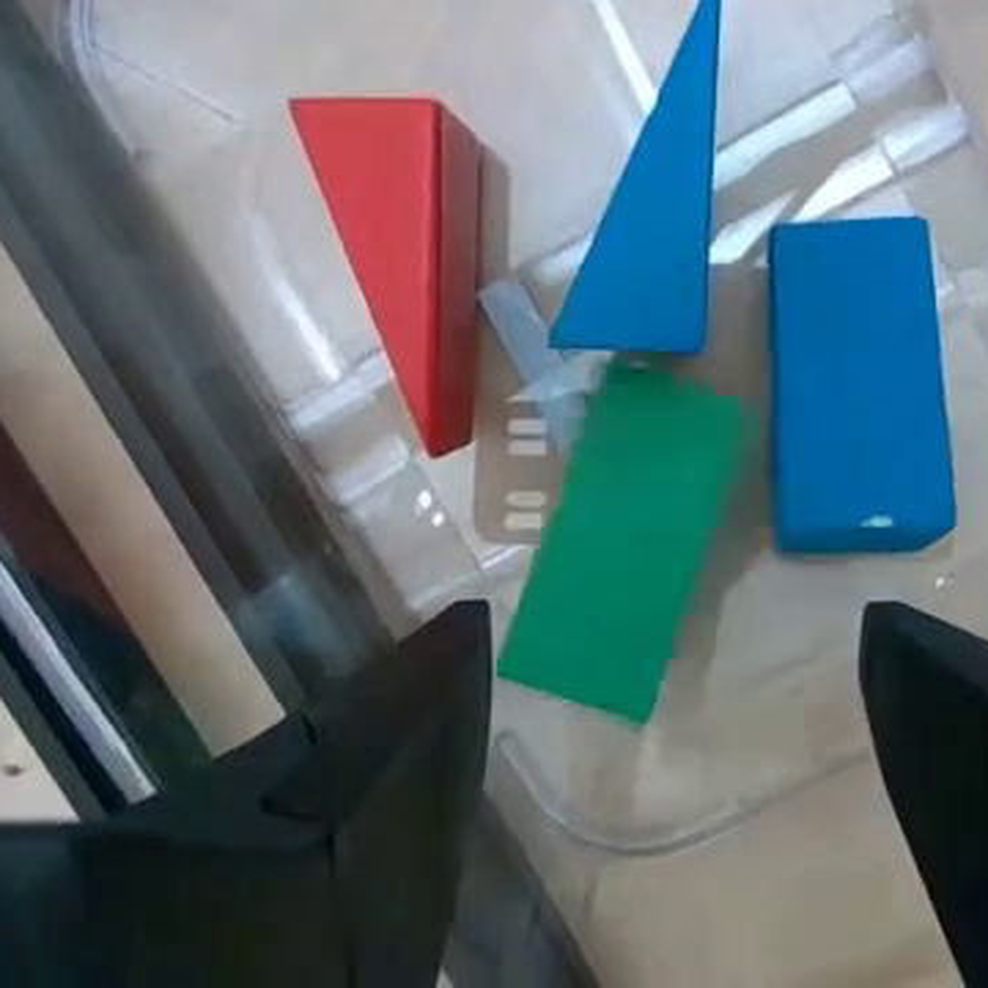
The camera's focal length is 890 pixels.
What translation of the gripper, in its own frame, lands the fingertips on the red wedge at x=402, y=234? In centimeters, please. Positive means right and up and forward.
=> [-4.2, 4.7, 6.0]
